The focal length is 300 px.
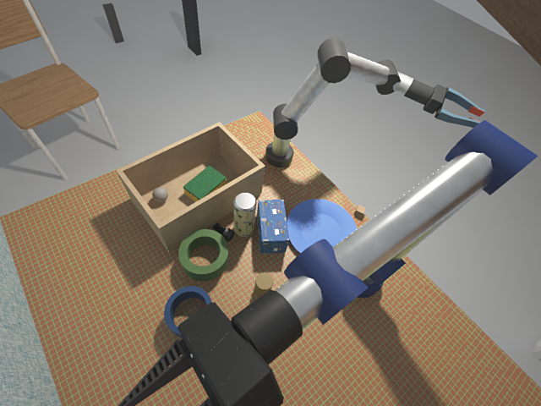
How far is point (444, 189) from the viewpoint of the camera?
1.347 ft

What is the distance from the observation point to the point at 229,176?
88.1 centimetres

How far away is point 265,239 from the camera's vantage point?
27.60 inches

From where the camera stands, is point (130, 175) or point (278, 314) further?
point (130, 175)

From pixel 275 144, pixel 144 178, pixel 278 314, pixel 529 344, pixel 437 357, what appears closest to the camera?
pixel 278 314

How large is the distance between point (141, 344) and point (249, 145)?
2.049 feet

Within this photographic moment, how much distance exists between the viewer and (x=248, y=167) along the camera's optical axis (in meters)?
0.814

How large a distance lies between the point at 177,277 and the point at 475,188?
61.6cm

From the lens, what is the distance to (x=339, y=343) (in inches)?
25.85

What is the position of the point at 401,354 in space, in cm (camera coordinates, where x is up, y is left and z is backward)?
(-33.6, -29.2, -65.7)

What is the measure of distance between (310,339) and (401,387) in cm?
20.6

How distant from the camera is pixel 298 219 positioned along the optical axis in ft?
2.672

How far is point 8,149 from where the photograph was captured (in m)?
1.992

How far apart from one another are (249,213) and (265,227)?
63 mm

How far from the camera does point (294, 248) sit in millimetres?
775

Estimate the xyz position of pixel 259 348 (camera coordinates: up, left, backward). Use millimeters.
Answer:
(-158, 12, -324)

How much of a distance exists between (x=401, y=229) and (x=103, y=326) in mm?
620

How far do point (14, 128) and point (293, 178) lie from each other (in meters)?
2.274

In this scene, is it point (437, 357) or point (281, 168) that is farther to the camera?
point (281, 168)

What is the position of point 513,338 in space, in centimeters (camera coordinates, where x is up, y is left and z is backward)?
(-74.8, -133.9, -163.3)

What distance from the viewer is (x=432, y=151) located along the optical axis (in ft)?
7.902

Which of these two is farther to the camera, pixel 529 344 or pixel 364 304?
pixel 529 344

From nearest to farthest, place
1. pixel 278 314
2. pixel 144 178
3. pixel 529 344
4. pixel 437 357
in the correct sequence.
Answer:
pixel 278 314 → pixel 437 357 → pixel 144 178 → pixel 529 344
